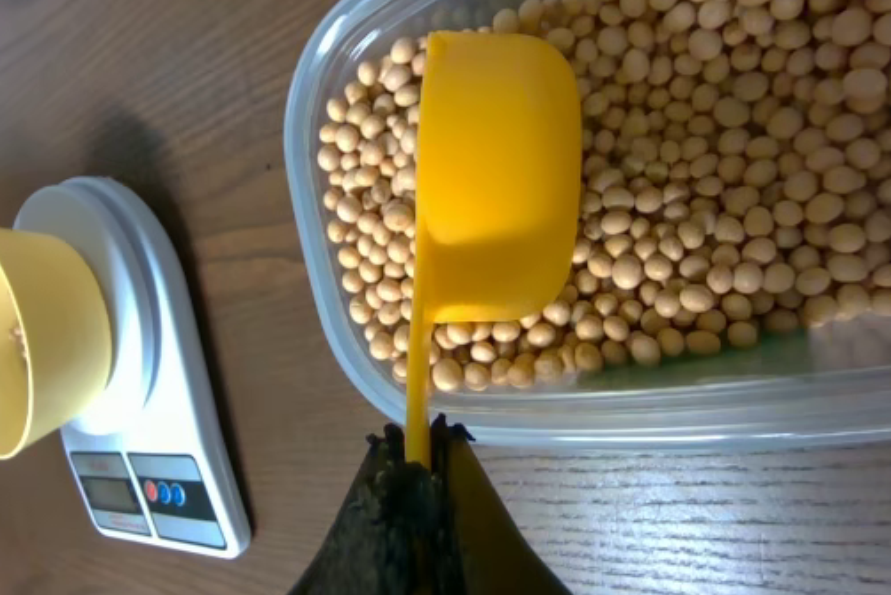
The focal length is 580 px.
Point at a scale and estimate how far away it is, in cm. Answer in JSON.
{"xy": [144, 446], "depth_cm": 31.9}
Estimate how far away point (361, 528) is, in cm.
7.0
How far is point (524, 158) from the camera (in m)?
0.112
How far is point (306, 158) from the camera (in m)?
0.157
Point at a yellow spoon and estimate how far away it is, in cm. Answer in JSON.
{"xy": [499, 125], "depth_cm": 11.2}
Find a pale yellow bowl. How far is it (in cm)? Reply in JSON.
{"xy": [9, 279], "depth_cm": 24.9}
